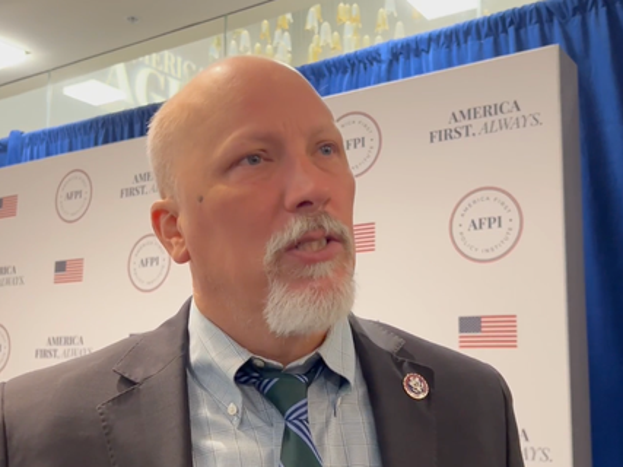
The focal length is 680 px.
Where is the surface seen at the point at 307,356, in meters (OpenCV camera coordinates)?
(-0.01, 0.19, 1.05)

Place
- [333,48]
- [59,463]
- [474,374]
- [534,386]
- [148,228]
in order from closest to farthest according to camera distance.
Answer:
[59,463] < [474,374] < [534,386] < [148,228] < [333,48]

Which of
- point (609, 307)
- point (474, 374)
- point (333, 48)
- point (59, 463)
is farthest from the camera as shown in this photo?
point (333, 48)

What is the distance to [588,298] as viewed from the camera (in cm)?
233

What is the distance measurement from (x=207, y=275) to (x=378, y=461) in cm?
38

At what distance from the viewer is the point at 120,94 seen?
13.6 ft

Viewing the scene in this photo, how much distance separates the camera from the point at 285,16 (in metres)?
3.57

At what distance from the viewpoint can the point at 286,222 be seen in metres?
0.98

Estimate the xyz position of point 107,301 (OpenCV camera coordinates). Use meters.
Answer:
(-0.90, 0.30, 2.98)

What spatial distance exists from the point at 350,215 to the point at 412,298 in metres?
1.14

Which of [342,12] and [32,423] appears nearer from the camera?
[32,423]

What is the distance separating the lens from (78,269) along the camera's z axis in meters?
3.10

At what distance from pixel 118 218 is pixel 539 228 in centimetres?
184

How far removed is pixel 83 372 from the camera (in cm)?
102

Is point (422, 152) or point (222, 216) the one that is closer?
point (222, 216)

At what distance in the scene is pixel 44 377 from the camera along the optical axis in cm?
103

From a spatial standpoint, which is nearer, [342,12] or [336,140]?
[336,140]

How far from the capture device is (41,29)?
3910mm

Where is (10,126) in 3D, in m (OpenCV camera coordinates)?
(-2.11, -0.75, 4.74)

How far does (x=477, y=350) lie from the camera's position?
202cm

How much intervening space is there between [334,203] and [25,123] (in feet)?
13.7

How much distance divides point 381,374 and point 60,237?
8.21 feet

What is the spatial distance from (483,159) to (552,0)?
916 millimetres
